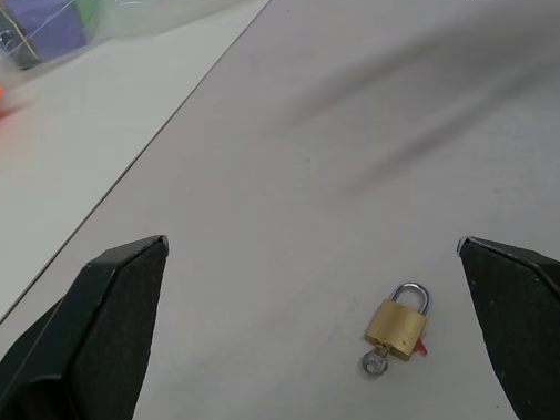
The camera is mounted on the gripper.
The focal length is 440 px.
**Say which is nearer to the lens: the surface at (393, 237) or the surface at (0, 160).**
The surface at (393, 237).

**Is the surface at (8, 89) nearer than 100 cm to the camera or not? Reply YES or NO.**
YES.

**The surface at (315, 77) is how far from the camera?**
36.2 cm.

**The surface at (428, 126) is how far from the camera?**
30.5 cm.

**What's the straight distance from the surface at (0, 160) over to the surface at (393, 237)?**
29.5 cm.

